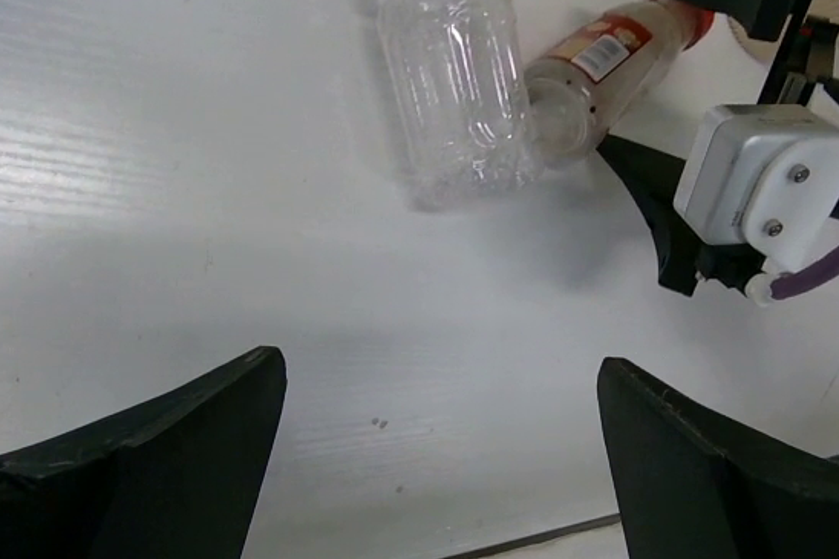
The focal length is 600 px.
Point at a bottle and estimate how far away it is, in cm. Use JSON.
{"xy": [596, 71], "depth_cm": 30.2}
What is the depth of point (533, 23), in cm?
33.7
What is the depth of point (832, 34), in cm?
25.8
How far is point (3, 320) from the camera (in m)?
0.22
